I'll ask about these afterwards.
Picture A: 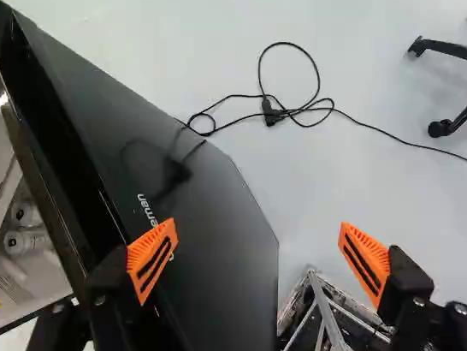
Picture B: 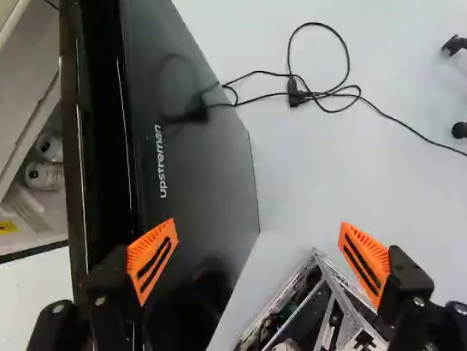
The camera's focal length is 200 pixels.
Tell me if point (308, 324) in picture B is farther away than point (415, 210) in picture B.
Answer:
no
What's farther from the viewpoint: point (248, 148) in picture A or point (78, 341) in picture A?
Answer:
point (248, 148) in picture A
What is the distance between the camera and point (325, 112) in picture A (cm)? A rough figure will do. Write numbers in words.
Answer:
eighty-nine centimetres
